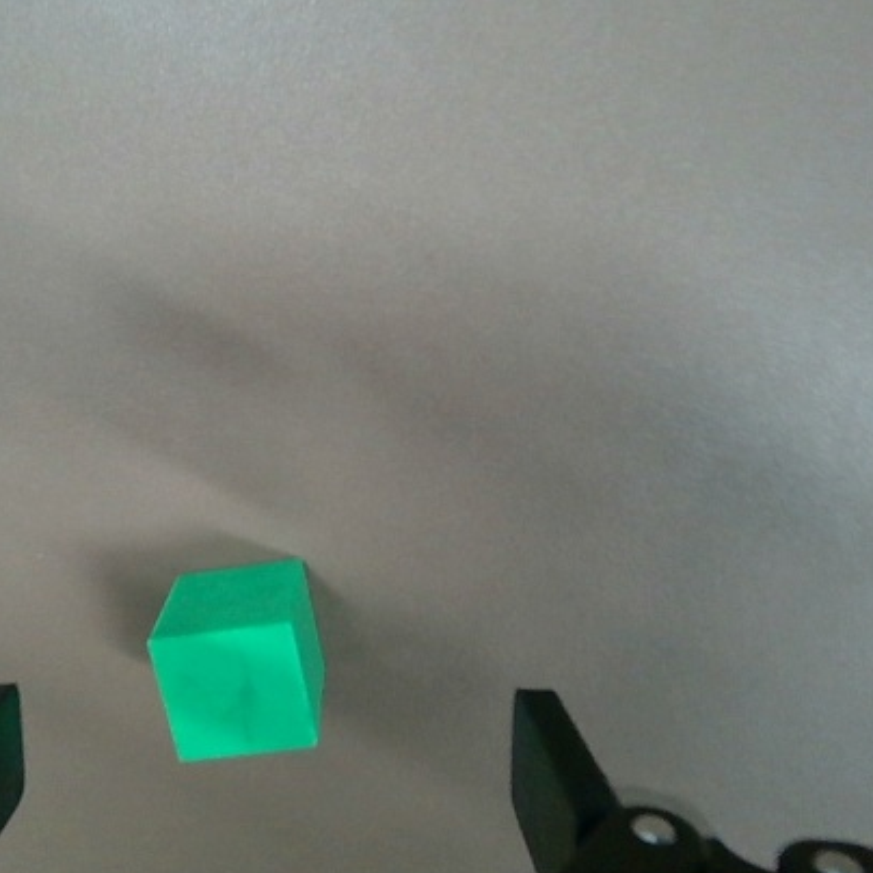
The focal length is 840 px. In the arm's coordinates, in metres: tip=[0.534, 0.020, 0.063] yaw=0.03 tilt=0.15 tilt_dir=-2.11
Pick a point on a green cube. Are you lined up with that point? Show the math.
Green cube: pixel (240, 662)
Spot straight below the gripper: (278, 675)
Offset right in the image ≈ -0.008 m
Offset up in the image ≈ 0.003 m
Image right, in the arm's axes = (cos(yaw), sin(yaw)) = (cos(0.03), sin(0.03)) = (1.000, 0.030)
Image up, in the arm's axes = (-sin(yaw), cos(yaw)) = (-0.030, 1.000)
Move = offset right · image right + offset up · image up = -0.008 · (1.000, 0.030) + 0.003 · (-0.030, 1.000) = (-0.008, 0.003) m
Target = tip + move = (0.534, 0.020) + (-0.008, 0.003) = (0.526, 0.023) m
Length of the move = √((-0.008)² + 0.003²) = 0.009 m
Lined up (within 0.02 m)? 0.009 < 0.02, so yes
